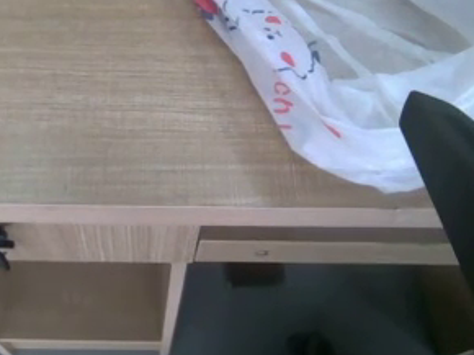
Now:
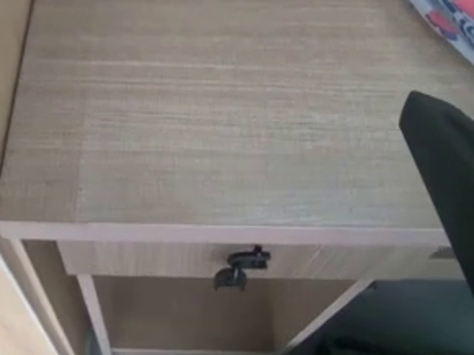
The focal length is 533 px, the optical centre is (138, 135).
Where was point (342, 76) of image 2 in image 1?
[99, 57]
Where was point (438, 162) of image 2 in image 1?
on the gripper
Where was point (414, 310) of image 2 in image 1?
[324, 301]
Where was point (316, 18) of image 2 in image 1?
[90, 2]
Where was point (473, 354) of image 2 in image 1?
[380, 345]
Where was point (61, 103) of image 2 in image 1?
out of view
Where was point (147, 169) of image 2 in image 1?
out of view
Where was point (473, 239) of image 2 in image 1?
on the gripper
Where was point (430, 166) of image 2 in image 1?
on the gripper
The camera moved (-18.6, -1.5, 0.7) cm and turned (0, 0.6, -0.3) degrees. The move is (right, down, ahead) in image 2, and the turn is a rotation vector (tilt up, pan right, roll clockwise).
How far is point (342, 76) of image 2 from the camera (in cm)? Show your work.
Match in image 1: (99, 57)
Lens distortion: small
Without the rotation = (99, 57) rotated by (0, -0.6, 0.3) degrees = (94, 57)
Disparity in x = 94 − 342 = -248 px
Pixels from centre = 94 − 138 = -44 px
Depth = (focal length × move right − pixels from centre × move ahead) ÷ disparity = (533 × (-18.6) − (-44) × 0.7) ÷ (-248) = (-9913.8 − (-30.8)) ÷ (-248) = -9883 ÷ (-248) = 39.9 cm
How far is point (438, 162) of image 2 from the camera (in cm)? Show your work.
Match in image 1: it moves with the camera, so can't triangulate
Depth by eye ≈ 11.1 cm
